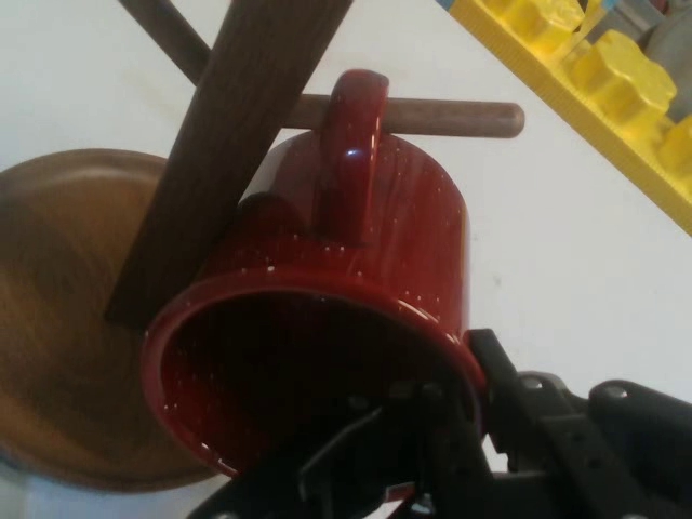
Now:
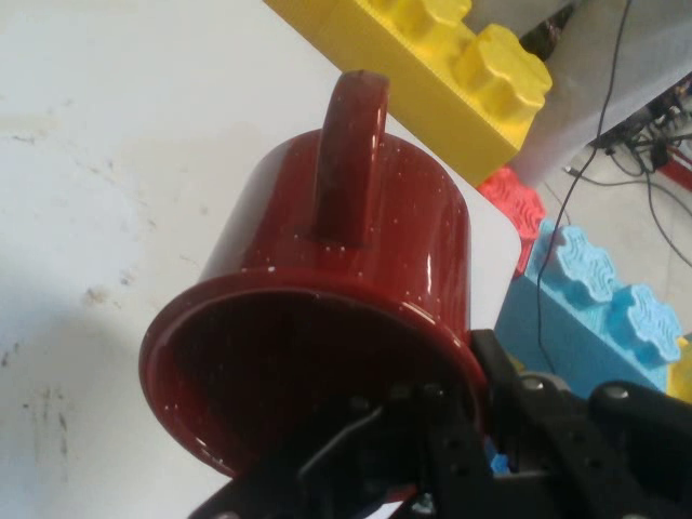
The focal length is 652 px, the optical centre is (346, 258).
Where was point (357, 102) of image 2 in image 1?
moved
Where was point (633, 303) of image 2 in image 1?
out of view
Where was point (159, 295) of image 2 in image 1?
hidden
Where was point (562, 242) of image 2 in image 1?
out of view
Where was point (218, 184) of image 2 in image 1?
[505, 253]
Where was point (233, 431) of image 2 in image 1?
moved
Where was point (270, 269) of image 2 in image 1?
moved
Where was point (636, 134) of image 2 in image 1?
out of view
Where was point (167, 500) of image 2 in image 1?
out of view
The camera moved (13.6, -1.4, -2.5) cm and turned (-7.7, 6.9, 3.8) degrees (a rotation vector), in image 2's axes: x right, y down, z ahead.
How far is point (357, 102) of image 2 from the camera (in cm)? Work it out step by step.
In image 1: it moved, so can't triangulate
Depth by eye ≈ 14.8 cm
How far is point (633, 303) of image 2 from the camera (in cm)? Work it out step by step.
In image 1: out of view, so can't triangulate
Depth by eye ≈ 103.0 cm
